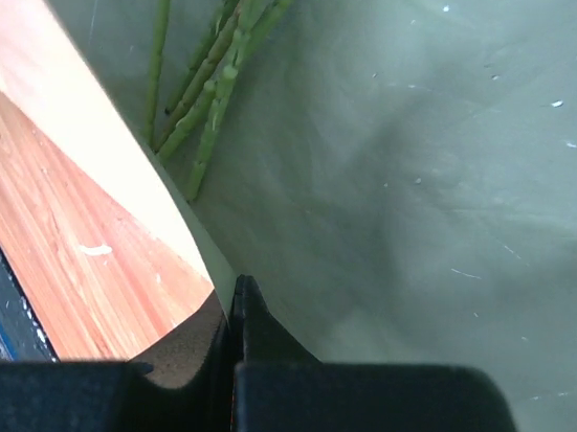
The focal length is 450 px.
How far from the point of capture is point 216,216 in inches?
7.09

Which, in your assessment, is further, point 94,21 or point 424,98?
point 94,21

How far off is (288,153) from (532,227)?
0.076 m

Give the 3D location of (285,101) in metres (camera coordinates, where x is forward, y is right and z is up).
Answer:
(0.151, -0.001, 0.038)

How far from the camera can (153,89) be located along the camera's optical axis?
17.8cm

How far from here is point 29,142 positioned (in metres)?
0.263

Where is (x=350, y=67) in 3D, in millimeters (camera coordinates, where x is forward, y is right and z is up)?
(137, 18, 44)

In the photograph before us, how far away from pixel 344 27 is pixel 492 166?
5.8 cm

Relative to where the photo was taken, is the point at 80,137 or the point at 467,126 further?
the point at 80,137

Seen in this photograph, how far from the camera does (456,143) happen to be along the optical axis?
124 mm

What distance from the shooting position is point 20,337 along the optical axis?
1.104ft

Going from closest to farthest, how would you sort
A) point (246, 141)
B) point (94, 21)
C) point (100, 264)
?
point (246, 141) < point (94, 21) < point (100, 264)

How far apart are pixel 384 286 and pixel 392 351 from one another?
0.023m

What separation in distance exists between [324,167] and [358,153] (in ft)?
0.043

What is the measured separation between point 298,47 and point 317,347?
0.105m

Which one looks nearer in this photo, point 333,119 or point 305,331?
point 333,119

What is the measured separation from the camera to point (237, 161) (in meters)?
0.168

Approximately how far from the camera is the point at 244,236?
0.175 meters

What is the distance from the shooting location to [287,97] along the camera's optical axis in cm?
15.0

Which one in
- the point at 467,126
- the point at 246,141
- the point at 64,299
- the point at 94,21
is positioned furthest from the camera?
the point at 64,299

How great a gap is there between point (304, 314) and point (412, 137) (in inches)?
2.94

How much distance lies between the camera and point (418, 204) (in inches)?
5.26

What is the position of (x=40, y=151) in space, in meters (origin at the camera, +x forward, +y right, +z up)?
(0.258, -0.148, 0.039)
